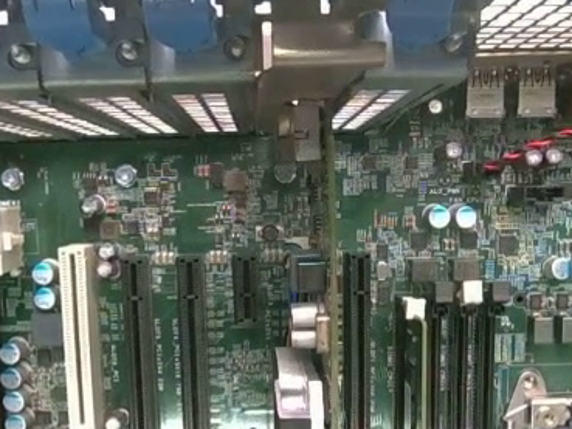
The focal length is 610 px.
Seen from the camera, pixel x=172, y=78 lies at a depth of twelve centimetres.
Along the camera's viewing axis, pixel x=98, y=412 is twenty-two centimetres out.
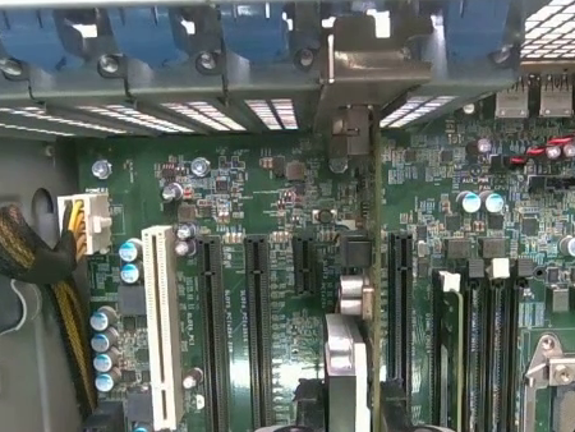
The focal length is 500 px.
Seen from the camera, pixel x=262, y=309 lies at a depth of twenty-two centimetres.
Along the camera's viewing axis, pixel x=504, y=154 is twenty-one centimetres out.
